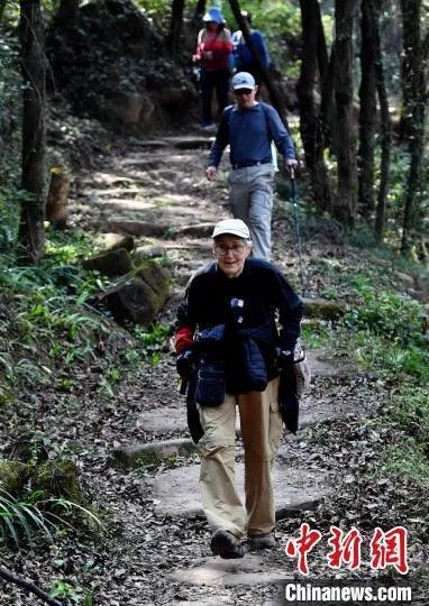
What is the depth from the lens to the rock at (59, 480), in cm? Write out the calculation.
Opposite edges: (31, 479), (79, 480)
Real span parallel to the image plane ≈ 28.6 cm
Span in pixels = √((79 - 31)² + (480 - 479)²) = 48 px
Focal length ≈ 1010 px
Depth = focal length · real span / span in pixels = 1010 · 28.6 / 48 = 601.8 cm
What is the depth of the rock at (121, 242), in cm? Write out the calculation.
Opposite edges: (104, 241), (134, 243)
Real span parallel to the image plane ≈ 36.6 cm
Span in pixels = √((134 - 104)² + (243 - 241)²) = 30 px
Depth = focal length · real span / span in pixels = 1010 · 36.6 / 30 = 1232.2 cm
